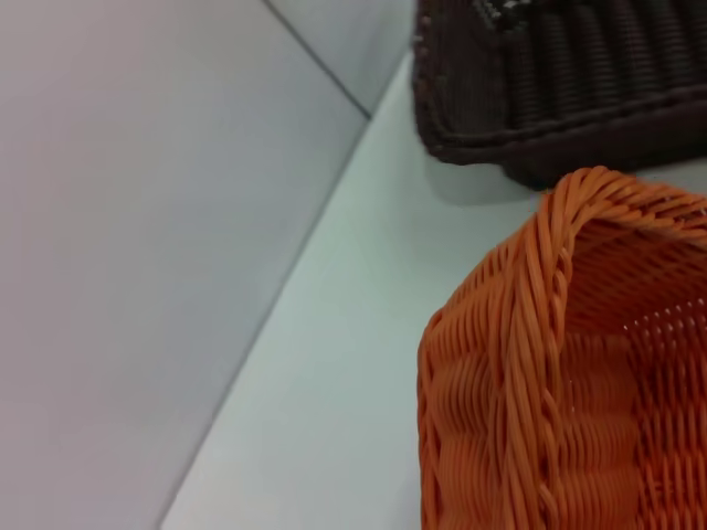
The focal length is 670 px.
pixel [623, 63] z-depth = 18.4 inches
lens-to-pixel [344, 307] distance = 20.9 inches
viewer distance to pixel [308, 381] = 20.7 inches
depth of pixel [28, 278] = 15.8 inches
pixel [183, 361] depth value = 20.4 inches
